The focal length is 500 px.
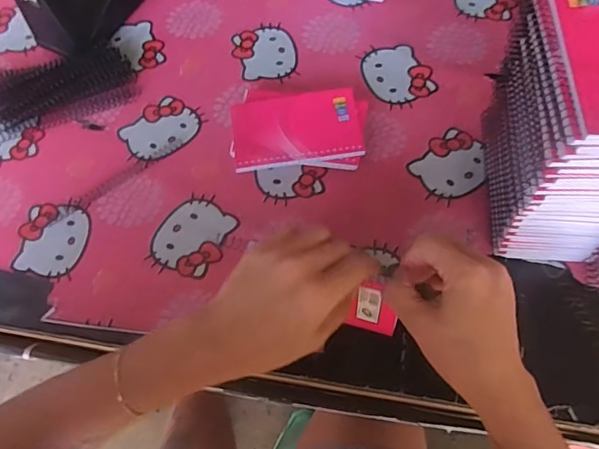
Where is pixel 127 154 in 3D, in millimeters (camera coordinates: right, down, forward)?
(-187, -76, 552)

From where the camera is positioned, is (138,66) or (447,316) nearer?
(447,316)

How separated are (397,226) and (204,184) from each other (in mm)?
205

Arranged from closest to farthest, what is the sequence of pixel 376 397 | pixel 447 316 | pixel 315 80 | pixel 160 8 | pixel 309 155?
pixel 447 316 → pixel 376 397 → pixel 309 155 → pixel 315 80 → pixel 160 8

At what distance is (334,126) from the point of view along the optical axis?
1.695 feet

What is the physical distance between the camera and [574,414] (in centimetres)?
40.7

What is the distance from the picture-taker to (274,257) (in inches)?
13.63

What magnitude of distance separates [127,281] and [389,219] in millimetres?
266

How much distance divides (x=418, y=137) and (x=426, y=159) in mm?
29

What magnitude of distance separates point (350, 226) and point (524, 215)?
6.47 inches

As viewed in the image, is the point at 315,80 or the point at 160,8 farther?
the point at 160,8

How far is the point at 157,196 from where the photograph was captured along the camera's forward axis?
0.53 meters

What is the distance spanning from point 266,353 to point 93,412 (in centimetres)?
12.4

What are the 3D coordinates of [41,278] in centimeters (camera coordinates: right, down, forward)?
(-25.4, 5.4, 49.4)

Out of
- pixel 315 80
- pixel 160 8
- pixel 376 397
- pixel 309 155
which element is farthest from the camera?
pixel 160 8

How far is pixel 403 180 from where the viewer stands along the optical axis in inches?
20.33

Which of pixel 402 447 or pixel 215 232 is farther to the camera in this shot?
pixel 402 447

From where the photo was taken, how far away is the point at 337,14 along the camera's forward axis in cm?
62.6

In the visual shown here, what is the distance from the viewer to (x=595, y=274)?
44.7cm

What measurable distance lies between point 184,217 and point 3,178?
0.697ft

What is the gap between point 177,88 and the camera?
590 millimetres

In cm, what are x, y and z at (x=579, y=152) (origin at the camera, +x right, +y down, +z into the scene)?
(18.1, -4.6, 31.8)

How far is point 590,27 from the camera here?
1.125 feet
